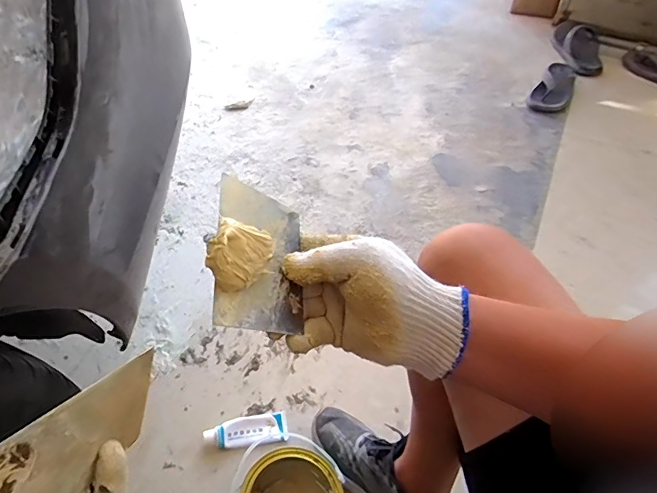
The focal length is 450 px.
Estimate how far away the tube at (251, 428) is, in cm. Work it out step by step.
Edge pixels: (203, 437), (287, 424)
Real span ~ 16.1 cm
Span in pixels = sqrt((287 - 203)**2 + (437 - 424)**2) = 85 px
Depth = focal length * real span / span in pixels = 450 * 16.1 / 85 = 85.2 cm
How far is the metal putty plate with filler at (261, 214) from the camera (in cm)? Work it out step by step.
Edge pixels: (233, 175), (225, 327)
Real span ~ 11.6 cm
Span in pixels = sqrt((233 - 225)**2 + (327 - 175)**2) = 152 px
Depth = focal length * real span / span in pixels = 450 * 11.6 / 152 = 34.3 cm
